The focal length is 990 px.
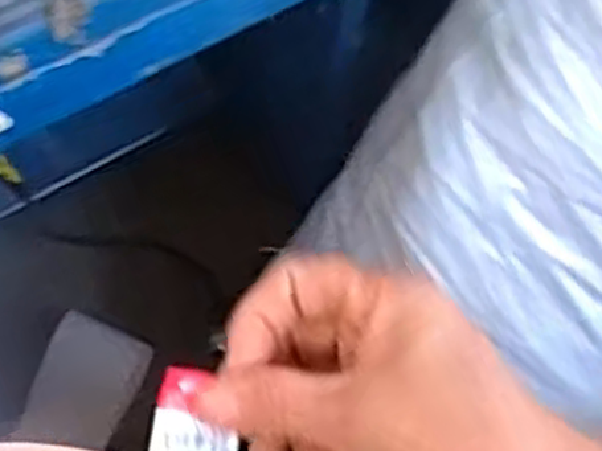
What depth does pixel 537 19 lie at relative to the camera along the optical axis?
52.9 centimetres

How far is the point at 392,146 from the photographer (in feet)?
2.149

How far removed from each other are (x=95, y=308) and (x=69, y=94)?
44.9cm

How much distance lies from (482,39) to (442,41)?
0.052m

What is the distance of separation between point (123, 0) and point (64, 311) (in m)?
0.492

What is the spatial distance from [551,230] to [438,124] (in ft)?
0.312

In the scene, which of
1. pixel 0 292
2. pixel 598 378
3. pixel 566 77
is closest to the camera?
pixel 566 77

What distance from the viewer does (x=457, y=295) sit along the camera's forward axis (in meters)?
0.650

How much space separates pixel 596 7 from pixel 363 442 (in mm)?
288

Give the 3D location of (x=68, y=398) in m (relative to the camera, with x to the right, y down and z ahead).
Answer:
(-0.217, 0.161, 0.911)

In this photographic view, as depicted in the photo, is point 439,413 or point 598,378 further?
point 598,378

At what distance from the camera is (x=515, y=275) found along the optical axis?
0.609 meters

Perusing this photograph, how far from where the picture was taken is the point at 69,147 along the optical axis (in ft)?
2.914

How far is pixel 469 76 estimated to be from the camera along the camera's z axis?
1.919 ft

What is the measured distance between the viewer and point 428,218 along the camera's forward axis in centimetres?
64.1

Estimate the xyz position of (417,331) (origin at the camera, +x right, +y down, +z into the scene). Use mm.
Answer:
(36, 33, 314)

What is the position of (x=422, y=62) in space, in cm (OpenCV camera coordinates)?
(7.7, -10.4, 64.0)

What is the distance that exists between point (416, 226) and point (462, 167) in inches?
2.65

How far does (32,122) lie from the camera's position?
0.506 metres

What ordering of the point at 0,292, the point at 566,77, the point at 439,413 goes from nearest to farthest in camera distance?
the point at 439,413, the point at 566,77, the point at 0,292

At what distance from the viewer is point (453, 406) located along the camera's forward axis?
0.980 feet

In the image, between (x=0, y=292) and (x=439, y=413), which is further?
(x=0, y=292)
